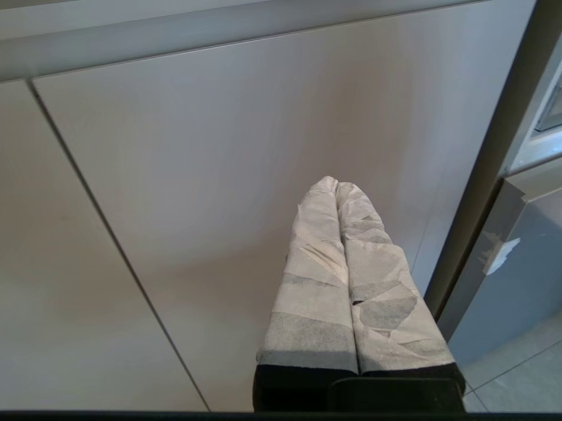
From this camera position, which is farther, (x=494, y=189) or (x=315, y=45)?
(x=494, y=189)

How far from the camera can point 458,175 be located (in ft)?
2.00

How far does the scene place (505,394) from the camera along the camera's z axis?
1119 mm

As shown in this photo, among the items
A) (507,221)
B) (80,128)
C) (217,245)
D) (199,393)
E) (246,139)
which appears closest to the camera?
(80,128)

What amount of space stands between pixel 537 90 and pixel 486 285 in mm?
399

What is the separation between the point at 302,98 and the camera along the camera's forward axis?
1.306 ft

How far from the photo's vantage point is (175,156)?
1.266 ft

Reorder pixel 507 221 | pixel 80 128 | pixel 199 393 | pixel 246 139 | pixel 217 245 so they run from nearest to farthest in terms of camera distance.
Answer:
pixel 80 128 < pixel 246 139 < pixel 217 245 < pixel 507 221 < pixel 199 393

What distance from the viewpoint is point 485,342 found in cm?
107.8

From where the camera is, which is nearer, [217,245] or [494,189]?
[217,245]

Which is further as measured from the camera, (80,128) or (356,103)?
(356,103)

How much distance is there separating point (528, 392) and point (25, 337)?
130.2cm

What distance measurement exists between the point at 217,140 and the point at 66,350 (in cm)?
35.6

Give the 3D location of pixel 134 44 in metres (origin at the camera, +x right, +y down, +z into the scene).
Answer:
(-0.117, -0.134, 0.315)

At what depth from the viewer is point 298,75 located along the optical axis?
37.9cm

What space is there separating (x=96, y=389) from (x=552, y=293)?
1.12 meters

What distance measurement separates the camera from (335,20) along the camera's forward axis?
0.36 metres

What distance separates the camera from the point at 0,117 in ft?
1.00

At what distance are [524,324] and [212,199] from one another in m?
1.16

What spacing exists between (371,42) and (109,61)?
0.804 ft

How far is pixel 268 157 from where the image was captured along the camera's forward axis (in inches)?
16.95

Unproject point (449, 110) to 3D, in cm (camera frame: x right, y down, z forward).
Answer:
(22.4, -13.3, 50.1)

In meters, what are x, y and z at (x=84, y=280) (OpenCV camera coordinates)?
(-0.223, 0.080, 0.446)
